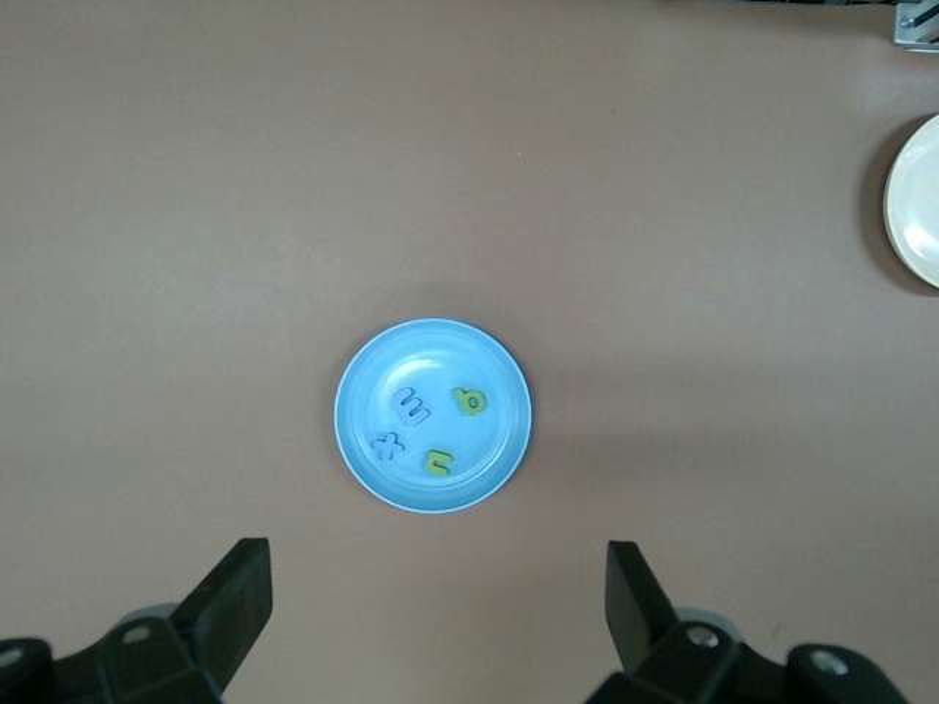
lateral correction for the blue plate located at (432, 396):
left
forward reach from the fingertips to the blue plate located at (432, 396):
43.2 centimeters
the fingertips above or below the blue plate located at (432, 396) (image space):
below
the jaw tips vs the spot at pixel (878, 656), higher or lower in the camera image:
higher
